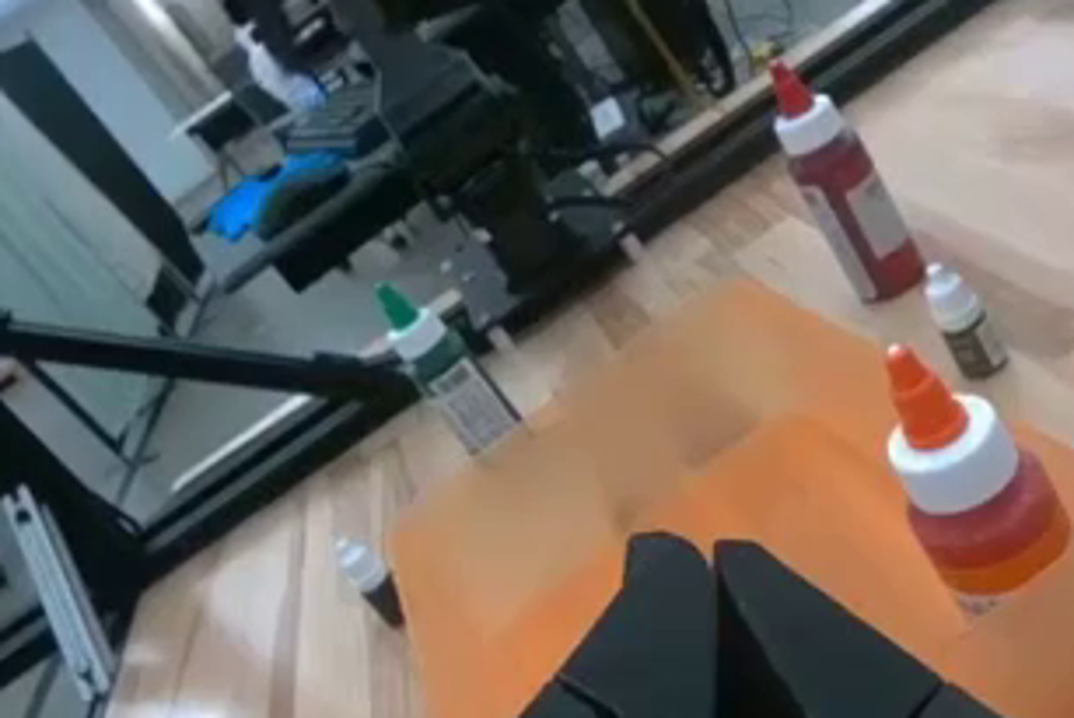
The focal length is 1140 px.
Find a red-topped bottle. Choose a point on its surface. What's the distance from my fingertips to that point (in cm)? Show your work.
Where the fingertips would meet: pixel (708, 580), depth: about 10.9 cm
Red-topped bottle: pixel (830, 166), depth: about 50.4 cm
Ahead = object depth - fingertip depth = 50.4 - 10.9 = 39.5 cm
Right of the fingertips: about 9.3 cm
Down from the fingertips: about -11.6 cm
Total distance = sqrt(ahead^2 + right^2 + down^2) = sqrt(39.5^2 + 9.3^2 + (-11.6)^2) = 42.2 cm
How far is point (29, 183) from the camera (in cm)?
438.6
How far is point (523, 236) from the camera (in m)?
0.762
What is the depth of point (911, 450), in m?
0.270
